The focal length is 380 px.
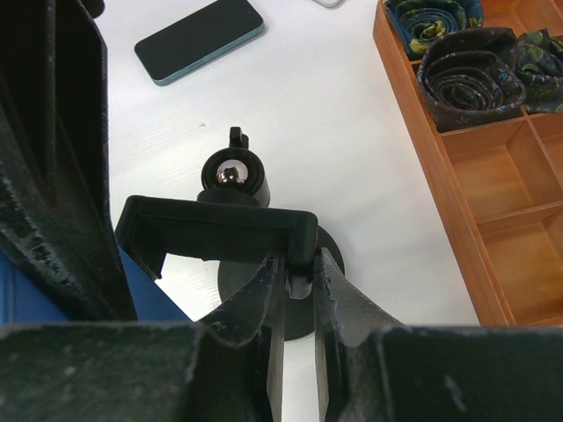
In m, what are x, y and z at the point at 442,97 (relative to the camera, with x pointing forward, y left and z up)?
(0.356, -0.156, 0.110)

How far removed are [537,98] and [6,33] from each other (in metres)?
0.38

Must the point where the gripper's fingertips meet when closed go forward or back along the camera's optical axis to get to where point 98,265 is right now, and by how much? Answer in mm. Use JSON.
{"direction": "back", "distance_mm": 65}

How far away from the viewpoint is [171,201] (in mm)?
144

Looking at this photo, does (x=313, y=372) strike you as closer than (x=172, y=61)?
Yes

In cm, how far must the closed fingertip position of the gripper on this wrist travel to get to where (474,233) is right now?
20.6

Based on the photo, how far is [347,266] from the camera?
13.49 inches

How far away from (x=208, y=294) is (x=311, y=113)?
21.3 centimetres

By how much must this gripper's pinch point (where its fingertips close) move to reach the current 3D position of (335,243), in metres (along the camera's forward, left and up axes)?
(0.203, -0.043, -0.013)

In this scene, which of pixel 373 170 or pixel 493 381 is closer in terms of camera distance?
pixel 493 381

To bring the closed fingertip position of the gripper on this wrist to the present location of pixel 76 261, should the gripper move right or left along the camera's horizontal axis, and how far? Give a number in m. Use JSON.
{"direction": "left", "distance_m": 0.046}

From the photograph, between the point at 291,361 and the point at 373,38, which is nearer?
the point at 291,361

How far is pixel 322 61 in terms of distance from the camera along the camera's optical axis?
0.43 m

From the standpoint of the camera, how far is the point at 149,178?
397 millimetres

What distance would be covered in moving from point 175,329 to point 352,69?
43.1 cm

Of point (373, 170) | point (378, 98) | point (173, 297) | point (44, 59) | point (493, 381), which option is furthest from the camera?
point (378, 98)

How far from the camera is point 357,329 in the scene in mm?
72

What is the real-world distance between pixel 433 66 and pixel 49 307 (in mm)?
363

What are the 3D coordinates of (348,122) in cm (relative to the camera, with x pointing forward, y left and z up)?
(39.7, -7.2, 9.3)

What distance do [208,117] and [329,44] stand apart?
0.16 metres

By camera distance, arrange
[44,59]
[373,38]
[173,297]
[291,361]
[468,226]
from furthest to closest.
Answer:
[373,38] → [173,297] → [291,361] → [468,226] → [44,59]

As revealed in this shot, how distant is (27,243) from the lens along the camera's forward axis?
6.7 cm

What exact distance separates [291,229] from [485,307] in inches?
9.45

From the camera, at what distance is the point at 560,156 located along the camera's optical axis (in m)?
0.36

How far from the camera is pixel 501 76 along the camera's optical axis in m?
0.33

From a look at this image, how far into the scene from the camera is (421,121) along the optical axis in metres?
0.34

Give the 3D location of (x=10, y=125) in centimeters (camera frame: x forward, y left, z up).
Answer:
(6.2, 4.2, 1.3)
